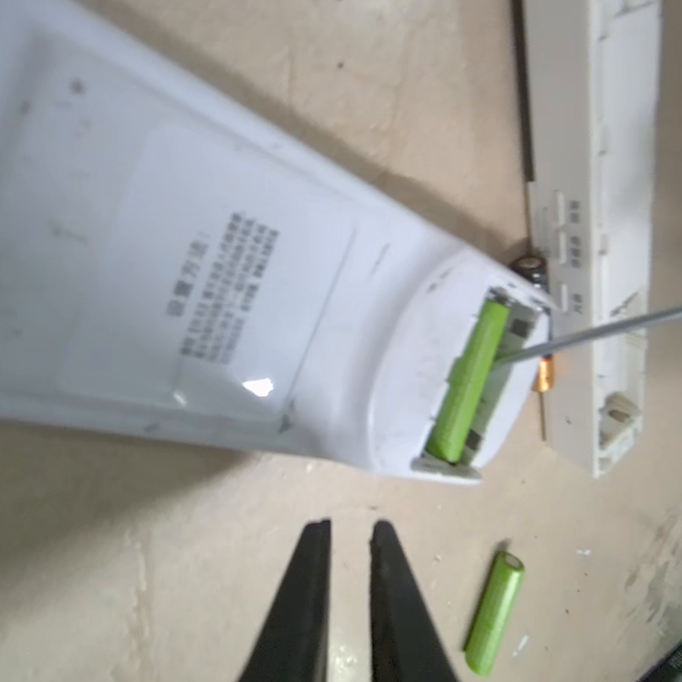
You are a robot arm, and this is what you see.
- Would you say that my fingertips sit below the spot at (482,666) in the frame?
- No.
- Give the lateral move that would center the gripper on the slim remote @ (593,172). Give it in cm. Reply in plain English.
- I need to move sideways to line up with the slim remote @ (593,172), and the move is 6.4 centimeters right.
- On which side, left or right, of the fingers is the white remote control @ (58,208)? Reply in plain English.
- To line up with the white remote control @ (58,208), the gripper must shift left.
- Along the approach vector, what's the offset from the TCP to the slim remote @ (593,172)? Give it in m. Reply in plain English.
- Measured along the approach axis, the fingertips are short of the slim remote @ (593,172) by 0.055 meters.
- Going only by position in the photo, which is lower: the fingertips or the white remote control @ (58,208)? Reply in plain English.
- The fingertips are lower in the photo.
